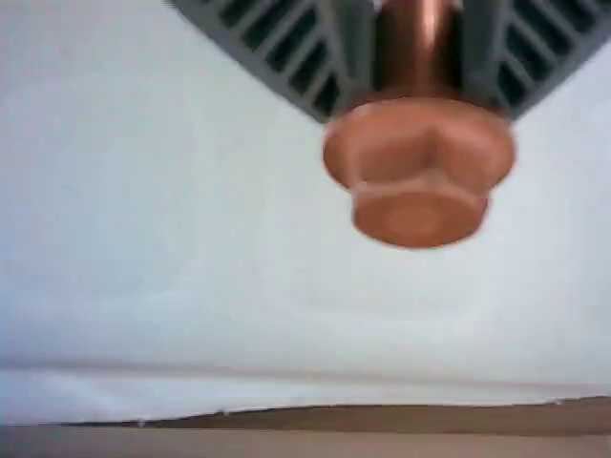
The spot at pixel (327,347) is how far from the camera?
Roughly 7.9 in from the viewpoint.

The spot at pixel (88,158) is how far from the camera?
Roughly 6.9 in from the viewpoint.

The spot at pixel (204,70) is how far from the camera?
Roughly 7.0 in from the viewpoint.

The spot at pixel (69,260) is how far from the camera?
Roughly 7.1 in from the viewpoint.

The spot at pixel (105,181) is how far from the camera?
Roughly 7.0 in from the viewpoint.

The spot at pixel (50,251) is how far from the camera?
Roughly 7.1 in from the viewpoint.

